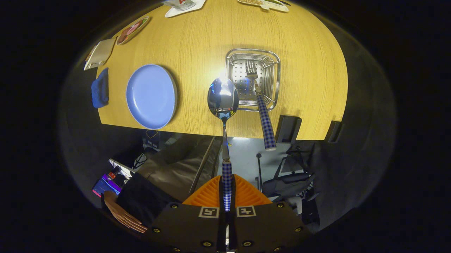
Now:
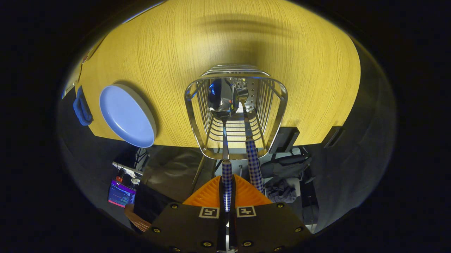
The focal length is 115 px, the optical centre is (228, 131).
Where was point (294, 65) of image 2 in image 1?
[290, 64]
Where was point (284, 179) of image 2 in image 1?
[286, 198]
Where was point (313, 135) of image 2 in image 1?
[315, 129]
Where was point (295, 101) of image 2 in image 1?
[295, 91]
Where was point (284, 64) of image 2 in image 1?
[283, 63]
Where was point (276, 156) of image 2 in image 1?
[279, 175]
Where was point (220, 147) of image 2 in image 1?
[228, 135]
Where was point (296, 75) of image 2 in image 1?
[293, 71]
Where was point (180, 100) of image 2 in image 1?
[205, 84]
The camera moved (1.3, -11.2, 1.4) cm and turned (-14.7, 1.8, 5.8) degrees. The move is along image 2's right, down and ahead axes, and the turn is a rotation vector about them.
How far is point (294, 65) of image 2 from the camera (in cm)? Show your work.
Same point in image 1: (290, 64)
Lens distortion: too large to triangulate
Estimated depth: about 13.0 cm
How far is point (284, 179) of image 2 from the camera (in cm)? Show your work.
Same point in image 1: (286, 198)
Lens distortion: too large to triangulate
Estimated depth: about 97.7 cm
